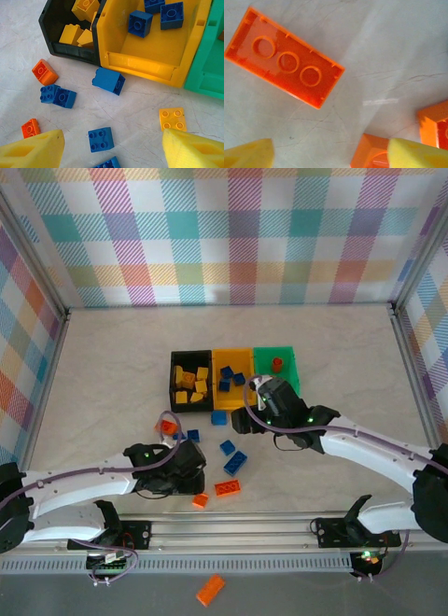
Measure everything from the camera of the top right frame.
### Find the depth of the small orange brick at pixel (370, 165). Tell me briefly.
120 mm, roughly.

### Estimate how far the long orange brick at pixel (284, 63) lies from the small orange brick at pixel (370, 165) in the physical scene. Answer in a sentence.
The distance is about 97 mm.

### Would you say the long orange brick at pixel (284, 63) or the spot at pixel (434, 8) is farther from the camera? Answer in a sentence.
The spot at pixel (434, 8) sits farther back.

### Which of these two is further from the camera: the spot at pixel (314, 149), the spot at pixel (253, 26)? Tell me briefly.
the spot at pixel (314, 149)

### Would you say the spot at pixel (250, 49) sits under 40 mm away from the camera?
No

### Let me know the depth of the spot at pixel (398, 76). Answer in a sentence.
The camera is 125 mm from the spot at pixel (398, 76).

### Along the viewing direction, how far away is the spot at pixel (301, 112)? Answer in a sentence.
It's about 116 mm away.

